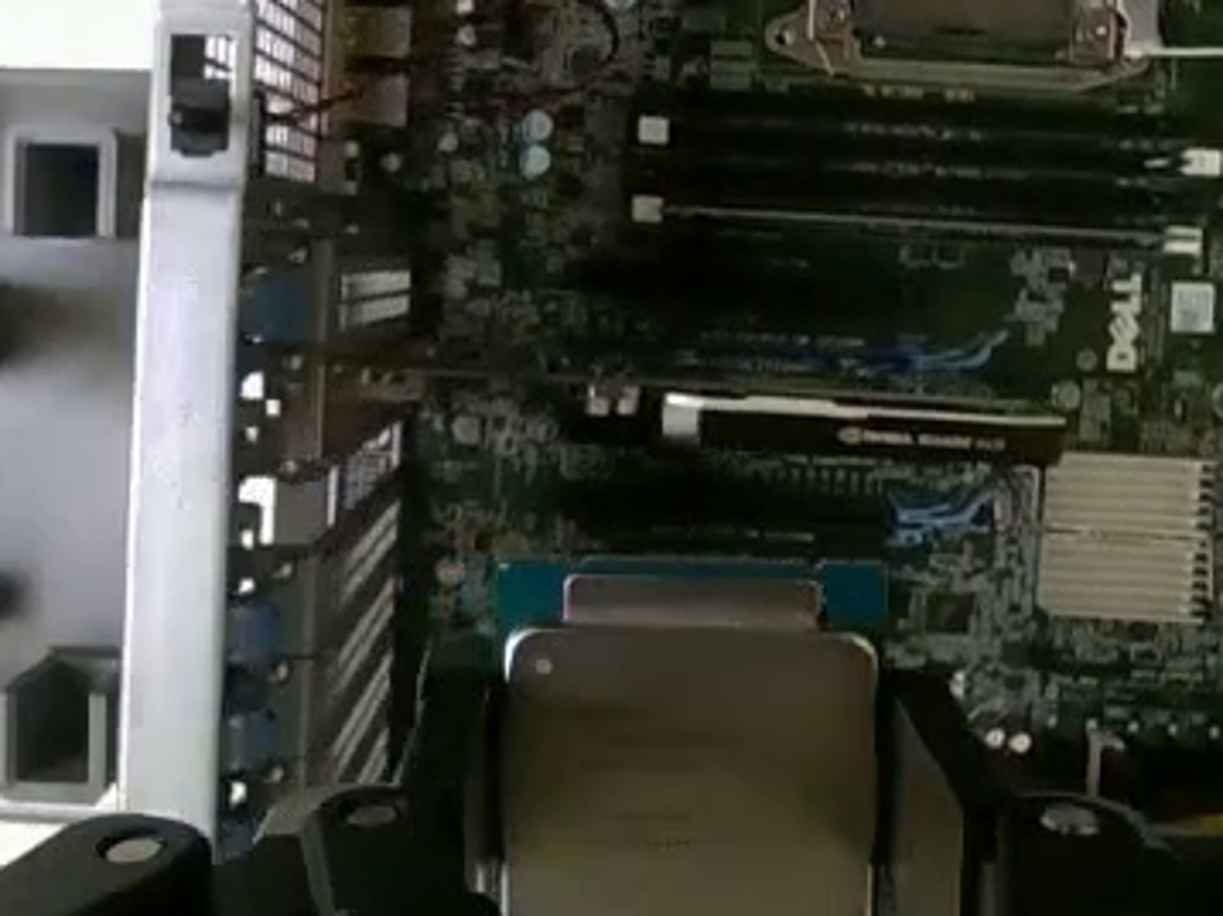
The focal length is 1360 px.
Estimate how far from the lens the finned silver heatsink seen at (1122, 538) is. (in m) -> Depth: 0.362 metres.
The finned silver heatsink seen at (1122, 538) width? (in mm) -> Around 46 millimetres across.
